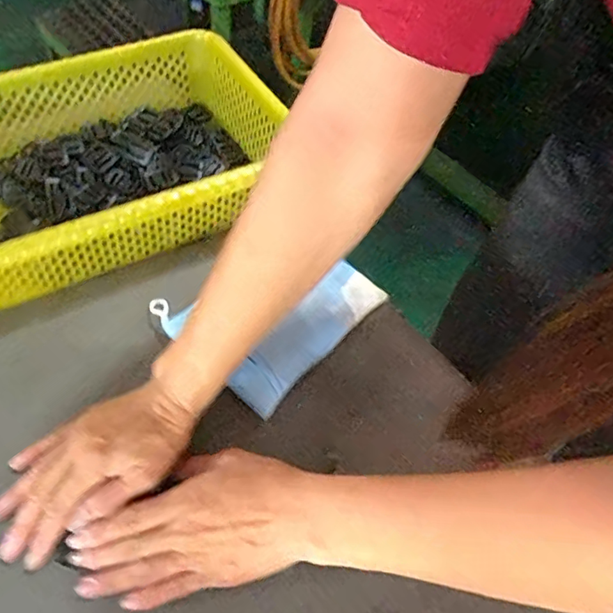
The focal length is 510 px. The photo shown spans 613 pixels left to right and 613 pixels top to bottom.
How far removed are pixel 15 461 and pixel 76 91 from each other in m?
0.402

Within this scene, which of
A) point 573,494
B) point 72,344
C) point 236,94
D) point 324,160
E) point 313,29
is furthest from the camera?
point 313,29

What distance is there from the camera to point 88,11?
5.073 feet

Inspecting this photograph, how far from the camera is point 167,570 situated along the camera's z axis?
1.033 ft

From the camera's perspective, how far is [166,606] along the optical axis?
321mm

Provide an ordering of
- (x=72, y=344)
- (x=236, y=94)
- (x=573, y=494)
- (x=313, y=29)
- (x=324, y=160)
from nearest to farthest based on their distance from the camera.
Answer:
1. (x=573, y=494)
2. (x=324, y=160)
3. (x=72, y=344)
4. (x=236, y=94)
5. (x=313, y=29)

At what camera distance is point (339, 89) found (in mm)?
279

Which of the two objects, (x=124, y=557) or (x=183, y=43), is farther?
(x=183, y=43)

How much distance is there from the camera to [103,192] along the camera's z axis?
1.674ft

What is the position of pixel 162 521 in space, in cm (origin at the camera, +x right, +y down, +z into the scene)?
(-9.3, 13.7, 31.4)

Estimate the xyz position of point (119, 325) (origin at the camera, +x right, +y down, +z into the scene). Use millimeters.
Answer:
(-176, 18, 457)

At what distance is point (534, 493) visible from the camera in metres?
0.262

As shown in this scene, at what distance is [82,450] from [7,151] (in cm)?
38.3

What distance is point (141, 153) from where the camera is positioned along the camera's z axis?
54.2 cm

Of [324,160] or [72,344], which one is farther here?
[72,344]

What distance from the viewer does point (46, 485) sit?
32.5 centimetres

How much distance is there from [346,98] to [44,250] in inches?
10.19

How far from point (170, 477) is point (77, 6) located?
173.1cm

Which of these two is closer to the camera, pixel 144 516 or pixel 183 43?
pixel 144 516

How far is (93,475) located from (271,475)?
4.66 inches

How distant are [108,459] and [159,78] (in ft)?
1.494

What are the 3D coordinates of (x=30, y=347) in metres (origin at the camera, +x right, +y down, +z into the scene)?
(-0.246, 0.036, 0.421)

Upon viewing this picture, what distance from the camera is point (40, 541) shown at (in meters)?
0.313
